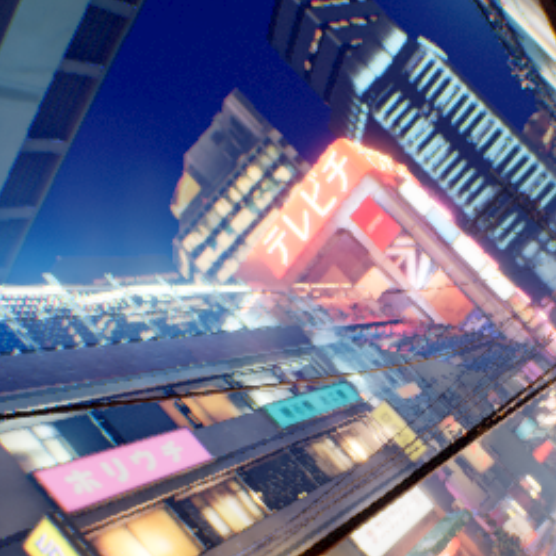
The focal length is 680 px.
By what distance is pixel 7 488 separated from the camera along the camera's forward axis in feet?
44.7

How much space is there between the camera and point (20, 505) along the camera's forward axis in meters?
13.4

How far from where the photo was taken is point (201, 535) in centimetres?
1546

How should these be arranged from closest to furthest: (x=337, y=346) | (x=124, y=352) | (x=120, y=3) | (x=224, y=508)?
(x=224, y=508) → (x=124, y=352) → (x=120, y=3) → (x=337, y=346)

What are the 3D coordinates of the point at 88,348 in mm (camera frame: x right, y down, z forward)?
(-4524, 1947, 18502)

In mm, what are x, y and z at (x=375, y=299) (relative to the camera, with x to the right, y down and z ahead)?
(8427, 1984, 58166)

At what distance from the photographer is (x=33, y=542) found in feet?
41.5

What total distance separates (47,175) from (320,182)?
113 ft

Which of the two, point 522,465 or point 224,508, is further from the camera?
point 522,465

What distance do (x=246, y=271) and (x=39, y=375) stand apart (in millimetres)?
51504

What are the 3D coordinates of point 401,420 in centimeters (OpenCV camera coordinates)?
(455, 531, 2459)

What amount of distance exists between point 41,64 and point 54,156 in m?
6.40

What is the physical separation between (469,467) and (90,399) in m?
20.6

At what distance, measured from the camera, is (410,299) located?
2257 inches

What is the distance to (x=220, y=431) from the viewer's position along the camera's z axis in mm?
18884

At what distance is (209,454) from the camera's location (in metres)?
17.5

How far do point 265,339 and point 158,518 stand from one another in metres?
9.74

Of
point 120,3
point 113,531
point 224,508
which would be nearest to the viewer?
point 113,531

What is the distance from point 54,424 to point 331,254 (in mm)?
48195

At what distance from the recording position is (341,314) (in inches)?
1858

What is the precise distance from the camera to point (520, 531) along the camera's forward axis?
23.6m

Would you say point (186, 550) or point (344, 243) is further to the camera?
point (344, 243)

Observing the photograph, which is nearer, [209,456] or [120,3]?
[209,456]
